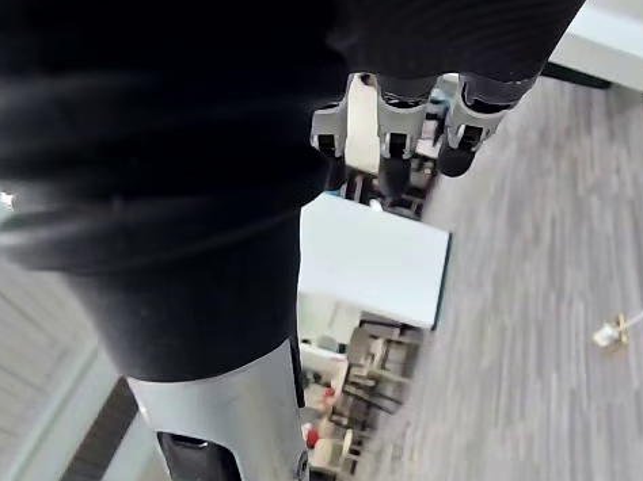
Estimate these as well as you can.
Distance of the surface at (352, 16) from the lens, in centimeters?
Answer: Looks like 6 cm.
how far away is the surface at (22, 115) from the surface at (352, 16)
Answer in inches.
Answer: Roughly 2 in.
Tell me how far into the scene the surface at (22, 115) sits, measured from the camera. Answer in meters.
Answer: Approximately 0.05 m.
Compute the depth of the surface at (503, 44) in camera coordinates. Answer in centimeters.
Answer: Looks like 8 cm.
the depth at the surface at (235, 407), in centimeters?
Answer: Its depth is about 7 cm.
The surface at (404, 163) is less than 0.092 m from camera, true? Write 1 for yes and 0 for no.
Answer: 0
